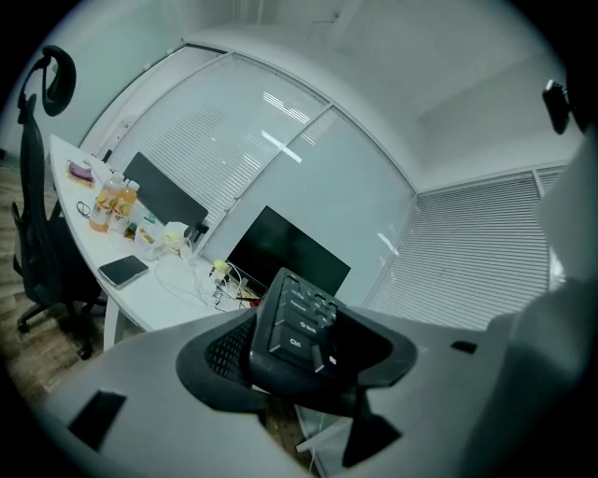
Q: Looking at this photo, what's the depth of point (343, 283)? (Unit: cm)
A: I'd estimate 103.1 centimetres.
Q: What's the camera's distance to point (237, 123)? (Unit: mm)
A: Maybe 816 millimetres.
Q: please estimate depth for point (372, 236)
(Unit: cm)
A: Maybe 109.7 centimetres.
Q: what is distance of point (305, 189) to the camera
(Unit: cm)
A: Point (305, 189) sits about 94.8 centimetres away.
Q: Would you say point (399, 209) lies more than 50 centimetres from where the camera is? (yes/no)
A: Yes.
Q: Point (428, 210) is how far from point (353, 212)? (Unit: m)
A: Approximately 0.815 metres.
